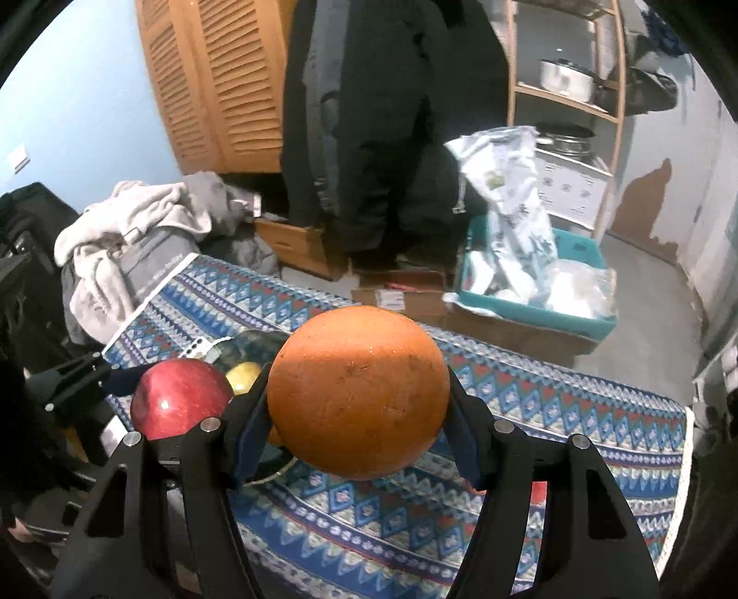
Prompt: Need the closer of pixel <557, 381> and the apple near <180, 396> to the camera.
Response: The apple near <180, 396>

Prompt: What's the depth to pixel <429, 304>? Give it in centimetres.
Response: Approximately 75.4 cm

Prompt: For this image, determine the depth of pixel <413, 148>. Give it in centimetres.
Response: Approximately 50.8 cm

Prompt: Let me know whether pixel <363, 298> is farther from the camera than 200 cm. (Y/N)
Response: N

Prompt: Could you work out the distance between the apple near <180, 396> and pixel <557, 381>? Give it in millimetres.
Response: Approximately 423 mm

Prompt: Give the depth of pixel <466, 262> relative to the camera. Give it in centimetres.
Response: Approximately 53.2 cm

